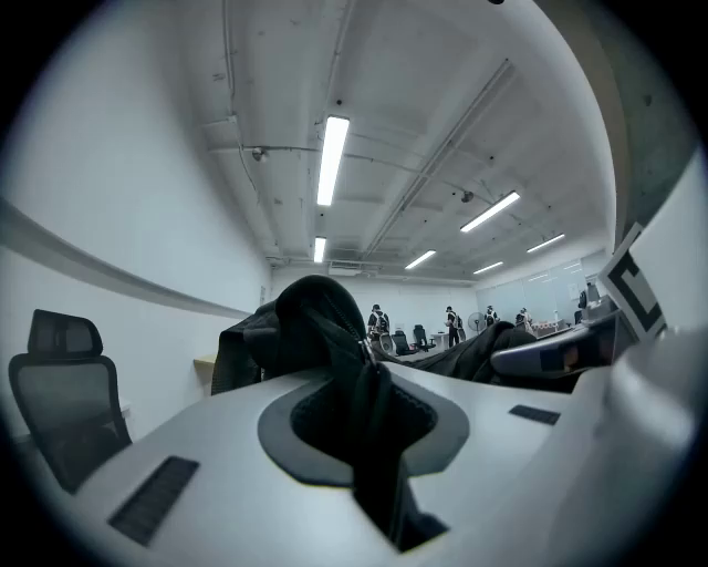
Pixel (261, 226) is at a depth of 294 cm.
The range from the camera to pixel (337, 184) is 247 cm.
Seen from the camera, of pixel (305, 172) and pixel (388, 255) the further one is pixel (388, 255).
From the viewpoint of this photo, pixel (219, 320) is 215 cm away.
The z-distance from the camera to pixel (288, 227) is 335 cm.
